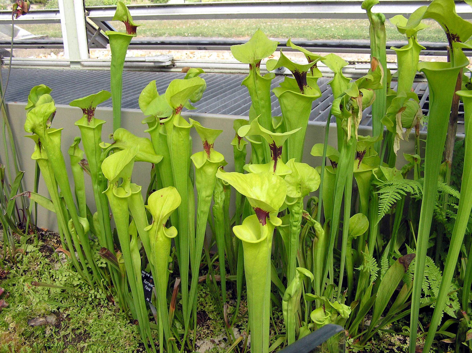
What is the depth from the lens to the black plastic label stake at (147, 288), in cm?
91.6
